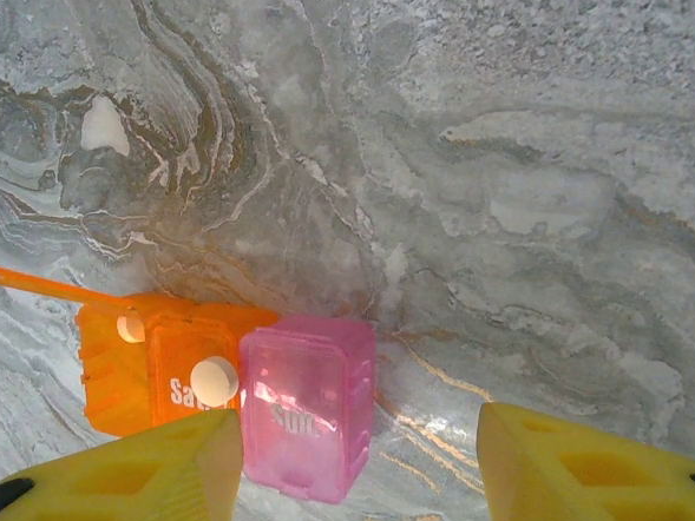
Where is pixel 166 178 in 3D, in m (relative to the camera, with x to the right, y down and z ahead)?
(-0.055, -0.025, 0.140)

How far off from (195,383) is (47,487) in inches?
1.81

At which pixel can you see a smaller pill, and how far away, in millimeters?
(130, 328), 132 millimeters

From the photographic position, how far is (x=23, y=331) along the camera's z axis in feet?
0.588

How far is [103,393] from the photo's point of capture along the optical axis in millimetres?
136

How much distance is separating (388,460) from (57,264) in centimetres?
13.3

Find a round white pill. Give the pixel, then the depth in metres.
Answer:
(214,378), 0.107 metres

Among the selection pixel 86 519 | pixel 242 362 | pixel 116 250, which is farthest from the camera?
pixel 116 250

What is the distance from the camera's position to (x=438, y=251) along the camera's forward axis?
4.33 inches

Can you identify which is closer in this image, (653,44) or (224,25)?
(653,44)

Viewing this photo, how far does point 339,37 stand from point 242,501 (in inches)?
5.51

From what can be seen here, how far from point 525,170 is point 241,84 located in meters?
0.078

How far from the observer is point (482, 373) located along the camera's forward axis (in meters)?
0.110

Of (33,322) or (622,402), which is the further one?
(33,322)

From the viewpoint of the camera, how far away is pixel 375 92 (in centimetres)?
11.0

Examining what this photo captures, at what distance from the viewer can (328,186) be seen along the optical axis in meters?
0.119

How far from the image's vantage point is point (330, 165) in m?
0.118

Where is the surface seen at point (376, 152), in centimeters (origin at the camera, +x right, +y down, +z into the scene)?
(0.7, -2.6, 11.2)

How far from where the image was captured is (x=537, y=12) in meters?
0.094
